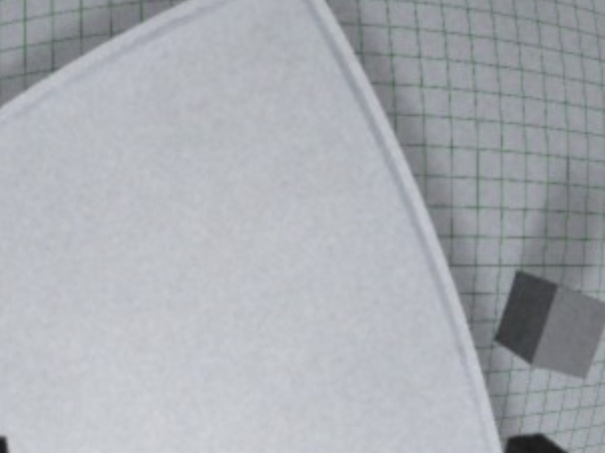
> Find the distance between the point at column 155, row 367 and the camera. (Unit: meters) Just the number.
0.184
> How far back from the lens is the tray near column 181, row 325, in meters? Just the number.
0.184
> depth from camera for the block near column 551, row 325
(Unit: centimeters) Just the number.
17.5
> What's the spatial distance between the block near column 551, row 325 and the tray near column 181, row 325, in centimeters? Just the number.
14.2
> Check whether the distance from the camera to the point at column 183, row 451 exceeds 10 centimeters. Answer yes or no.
yes
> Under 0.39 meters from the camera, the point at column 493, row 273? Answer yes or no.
yes
